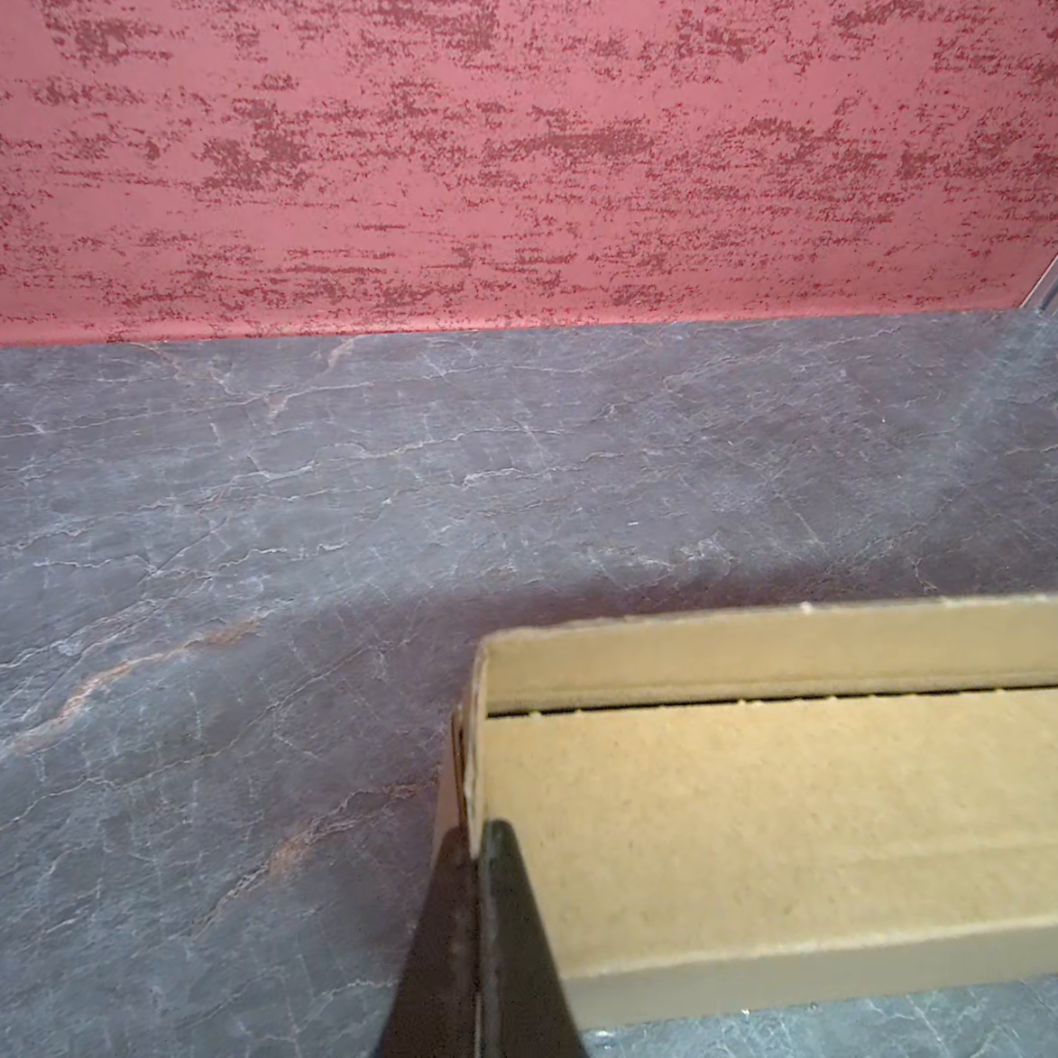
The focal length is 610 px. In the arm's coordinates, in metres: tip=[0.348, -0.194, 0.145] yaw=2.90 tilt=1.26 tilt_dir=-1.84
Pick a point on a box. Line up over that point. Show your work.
Box: at (883, 800)
Going straight down, the gripper lands at: (436, 1025)
Error right in the picture ≈ 0.099 m
Error up in the picture ≈ 0.024 m
Picture right, in the arm's axes = (cos(yaw), sin(yaw)) = (cos(2.90), sin(2.90)) = (-0.971, 0.239)
Picture up, in the arm's axes = (-sin(yaw), cos(yaw)) = (-0.239, -0.971)
Move = error right × picture right + error up × picture up = 0.099 × (-0.971, 0.239) + 0.024 × (-0.239, -0.971) = (-0.102, 0.000) m
Goal = tip + move = (0.348, -0.194) + (-0.102, 0.000) = (0.246, -0.194) m
Distance to move = √((-0.102)² + 0.000²) = 0.102 m
Lined up before moving (within 0.02 m)? 0.102 ≥ 0.02, so no
